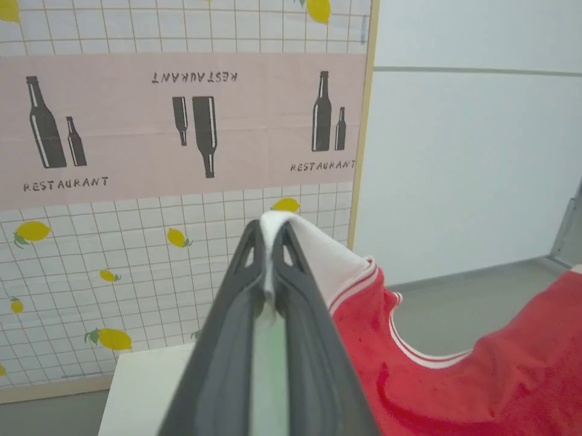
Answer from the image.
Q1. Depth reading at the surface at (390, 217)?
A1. Looks like 109.7 centimeters.

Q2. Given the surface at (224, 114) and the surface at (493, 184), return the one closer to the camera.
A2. Looks like the surface at (224, 114).

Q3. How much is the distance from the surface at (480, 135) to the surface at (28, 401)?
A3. roughly 166.8 centimeters

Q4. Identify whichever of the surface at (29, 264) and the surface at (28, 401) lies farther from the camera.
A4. The surface at (28, 401) is the more distant one.

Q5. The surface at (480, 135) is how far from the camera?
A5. About 106.7 centimeters from the camera.

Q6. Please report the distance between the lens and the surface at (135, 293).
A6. About 72.2 centimeters.

